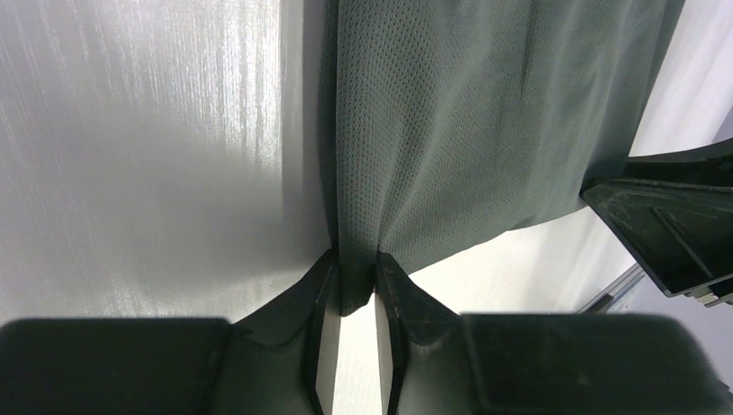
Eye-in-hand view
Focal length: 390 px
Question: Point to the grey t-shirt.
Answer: column 450, row 125

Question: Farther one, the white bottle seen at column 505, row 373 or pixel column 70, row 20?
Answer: Not in view.

